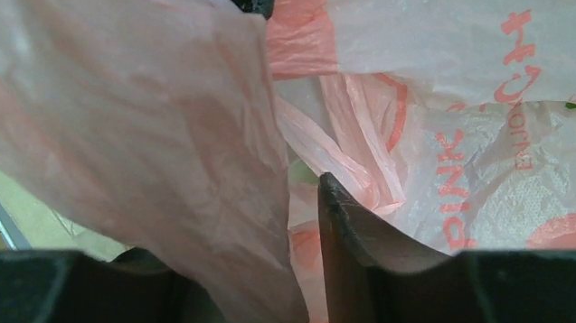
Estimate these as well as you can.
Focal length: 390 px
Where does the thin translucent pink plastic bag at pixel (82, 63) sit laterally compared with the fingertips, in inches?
1.2 in to the left
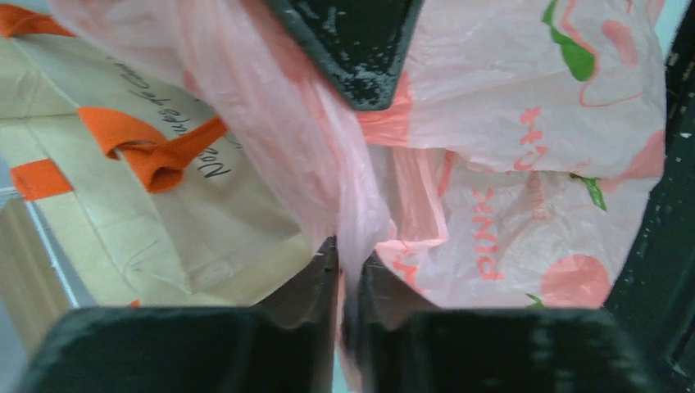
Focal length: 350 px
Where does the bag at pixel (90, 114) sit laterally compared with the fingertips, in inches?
6.3 in to the left
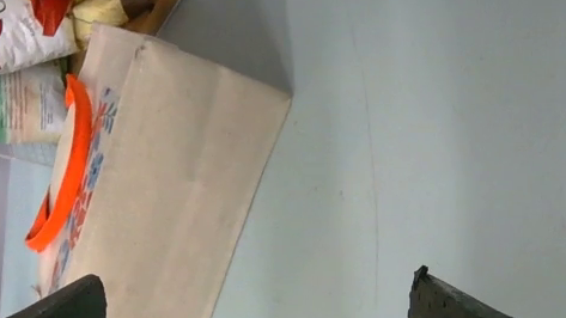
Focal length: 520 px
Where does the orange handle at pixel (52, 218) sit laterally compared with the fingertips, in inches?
8.3 in to the left
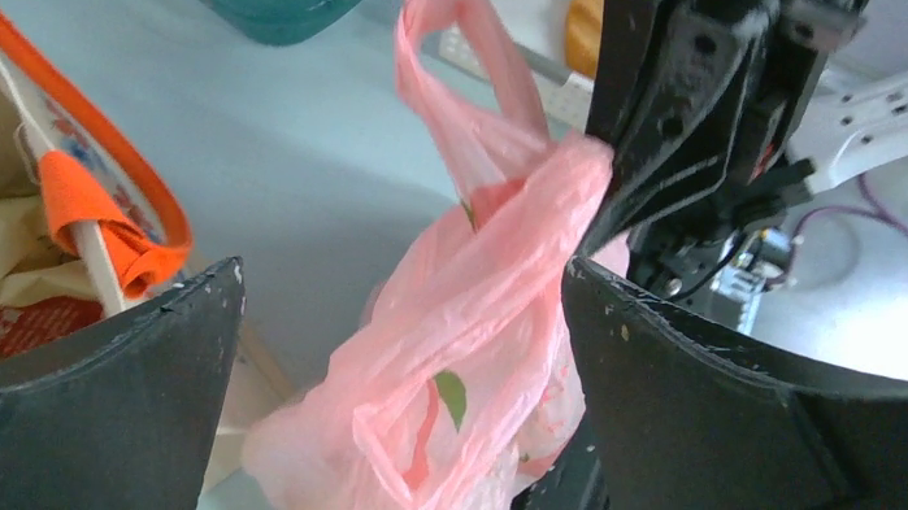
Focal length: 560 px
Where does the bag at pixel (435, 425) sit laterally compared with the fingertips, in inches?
0.5 in to the right
